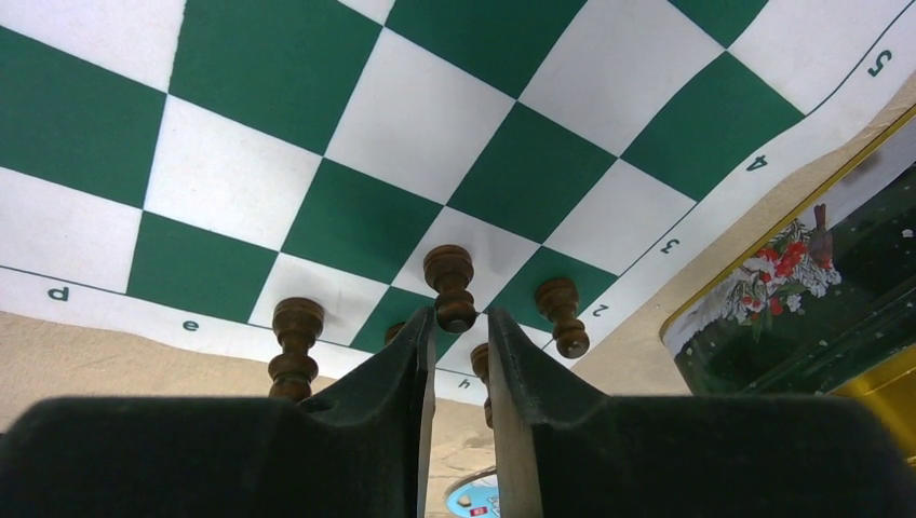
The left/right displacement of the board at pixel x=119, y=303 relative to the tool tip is 110 mm left.
